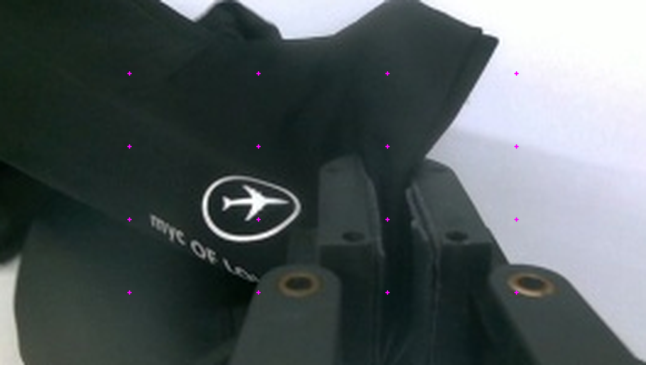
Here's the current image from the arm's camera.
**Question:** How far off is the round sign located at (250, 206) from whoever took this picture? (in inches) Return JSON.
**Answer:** {"result_in": 5.4}

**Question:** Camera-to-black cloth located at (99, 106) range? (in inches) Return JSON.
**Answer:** {"result_in": 7.2}

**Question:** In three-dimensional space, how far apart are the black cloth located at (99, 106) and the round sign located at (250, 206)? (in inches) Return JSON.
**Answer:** {"result_in": 3.2}

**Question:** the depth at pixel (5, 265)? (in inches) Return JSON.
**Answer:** {"result_in": 9.1}

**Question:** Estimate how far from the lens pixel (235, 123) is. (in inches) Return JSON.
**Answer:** {"result_in": 6.4}

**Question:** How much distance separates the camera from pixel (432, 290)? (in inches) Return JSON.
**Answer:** {"result_in": 3.1}

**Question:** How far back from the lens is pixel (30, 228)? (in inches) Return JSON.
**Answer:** {"result_in": 8.7}

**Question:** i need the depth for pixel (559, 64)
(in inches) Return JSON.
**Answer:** {"result_in": 9.9}

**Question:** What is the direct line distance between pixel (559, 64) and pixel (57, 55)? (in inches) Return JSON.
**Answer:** {"result_in": 8.7}

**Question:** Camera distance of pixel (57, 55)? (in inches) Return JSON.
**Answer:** {"result_in": 7.9}

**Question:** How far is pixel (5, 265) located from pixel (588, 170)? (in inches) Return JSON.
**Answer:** {"result_in": 9.7}

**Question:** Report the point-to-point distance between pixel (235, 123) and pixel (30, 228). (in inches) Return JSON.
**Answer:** {"result_in": 4.6}

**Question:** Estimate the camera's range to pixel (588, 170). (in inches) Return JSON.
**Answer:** {"result_in": 8.2}

